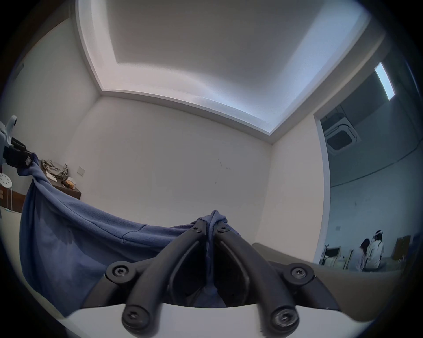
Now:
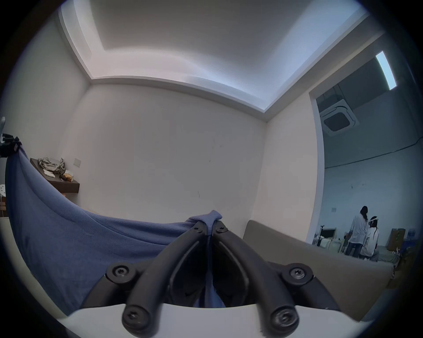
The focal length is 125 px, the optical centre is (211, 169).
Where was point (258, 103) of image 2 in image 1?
[264, 126]
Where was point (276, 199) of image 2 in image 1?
[281, 221]
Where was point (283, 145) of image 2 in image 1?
[288, 167]
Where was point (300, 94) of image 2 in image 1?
[304, 116]
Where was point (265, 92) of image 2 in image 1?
[270, 115]
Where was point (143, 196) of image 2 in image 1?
[146, 214]
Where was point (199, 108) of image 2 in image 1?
[206, 130]
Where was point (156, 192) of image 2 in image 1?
[159, 211]
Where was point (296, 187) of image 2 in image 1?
[302, 209]
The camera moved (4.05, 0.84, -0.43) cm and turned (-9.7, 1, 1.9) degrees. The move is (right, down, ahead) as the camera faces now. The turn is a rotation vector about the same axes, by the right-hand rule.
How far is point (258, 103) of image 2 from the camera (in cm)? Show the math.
Same point in image 1: (264, 126)
Lens distortion: too large to triangulate
Depth by eye ~ 158.2 cm
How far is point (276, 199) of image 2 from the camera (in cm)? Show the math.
Same point in image 1: (281, 221)
Lens distortion: too large to triangulate
Depth by eye ~ 108.9 cm
